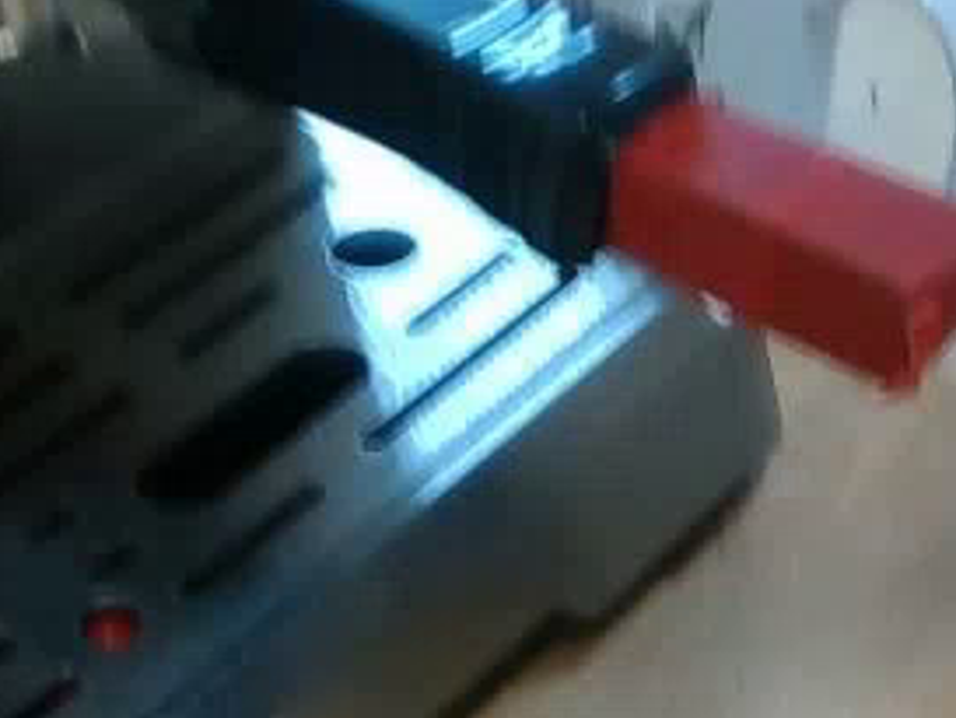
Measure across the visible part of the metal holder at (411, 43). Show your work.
True size ≈ 2.9 cm
Edges: (460, 194), (562, 3)
Size in the image = √((562 − 460)² + (194 − 3)²) = 217 px
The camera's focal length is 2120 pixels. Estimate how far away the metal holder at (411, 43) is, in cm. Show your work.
Depth = focal length × true size / size in the image = 2120 × 2.9 / 217 = 28.3 cm
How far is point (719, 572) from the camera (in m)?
0.45
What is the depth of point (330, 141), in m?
0.47
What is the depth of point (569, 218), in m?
0.28
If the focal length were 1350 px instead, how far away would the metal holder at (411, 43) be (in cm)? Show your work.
Depth = focal length × true size / size in the image = 1350 × 2.9 / 217 = 18.0 cm
